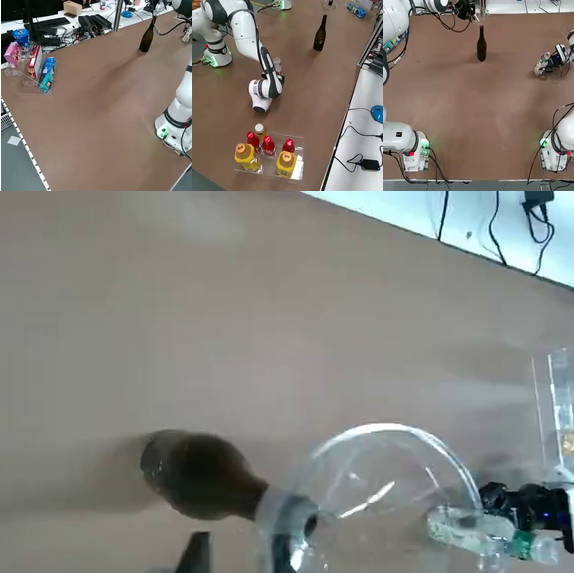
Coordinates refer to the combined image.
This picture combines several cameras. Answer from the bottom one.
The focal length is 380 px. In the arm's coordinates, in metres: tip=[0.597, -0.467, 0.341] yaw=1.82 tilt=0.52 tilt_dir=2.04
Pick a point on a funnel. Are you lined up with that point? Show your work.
Funnel: pixel (379, 483)
Going straight down, the gripper lands at: (243, 552)
Gap right in the picture ≈ 0.140 m
Gap up in the picture ≈ 0.009 m
Picture right, in the arm's axes = (cos(yaw), sin(yaw)) = (cos(1.82), sin(1.82)) = (-0.247, 0.969)
Picture up, in the arm's axes = (-sin(yaw), cos(yaw)) = (-0.969, -0.247)
Move = gap right · picture right + gap up · picture up = 0.140 · (-0.247, 0.969) + 0.009 · (-0.969, -0.247) = (-0.043, 0.133) m
Target = tip + move = (0.597, -0.467) + (-0.043, 0.133) = (0.554, -0.334) m
Distance to move = √((-0.043)² + 0.133²) = 0.140 m
Lined up (within 0.02 m)? 0.140 ≥ 0.02, so no
